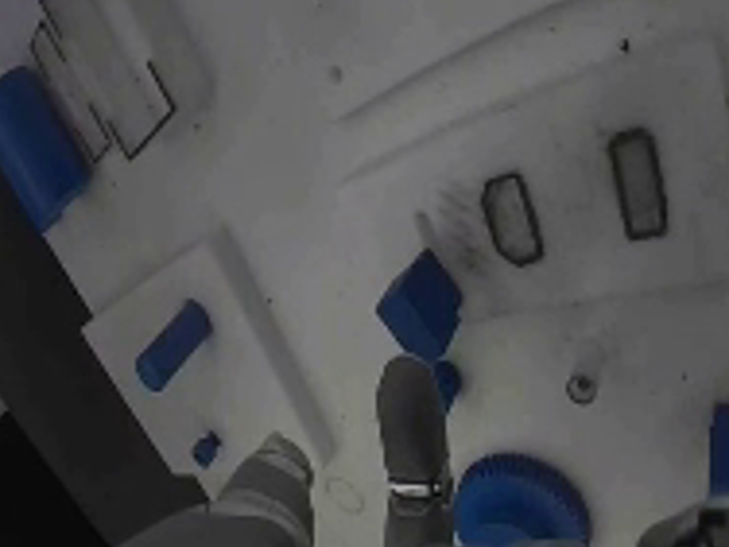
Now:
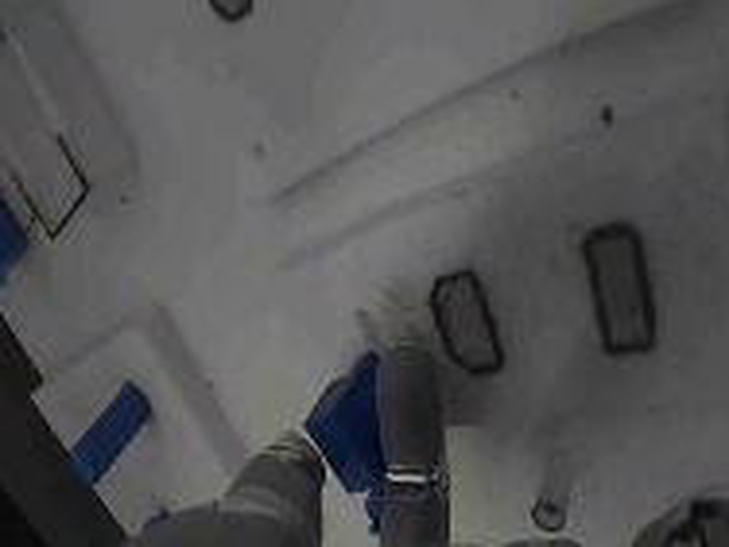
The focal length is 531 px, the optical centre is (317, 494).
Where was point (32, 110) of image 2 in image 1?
[121, 39]
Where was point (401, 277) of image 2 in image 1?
[457, 181]
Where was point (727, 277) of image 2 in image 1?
[723, 171]
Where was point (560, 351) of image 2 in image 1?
[590, 239]
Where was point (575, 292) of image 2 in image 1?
[603, 188]
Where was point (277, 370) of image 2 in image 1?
[336, 278]
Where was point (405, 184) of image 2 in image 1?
[460, 104]
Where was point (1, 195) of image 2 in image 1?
[72, 128]
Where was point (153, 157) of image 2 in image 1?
[230, 85]
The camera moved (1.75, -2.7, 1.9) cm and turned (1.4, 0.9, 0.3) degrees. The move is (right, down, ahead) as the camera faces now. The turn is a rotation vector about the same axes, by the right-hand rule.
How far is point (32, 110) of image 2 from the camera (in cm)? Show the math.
In image 1: (121, 39)
Lens distortion: too large to triangulate
Depth by eye: about 13.6 cm
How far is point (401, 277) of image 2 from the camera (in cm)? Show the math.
In image 1: (457, 181)
Lens distortion: too large to triangulate
Depth by eye: about 12.2 cm
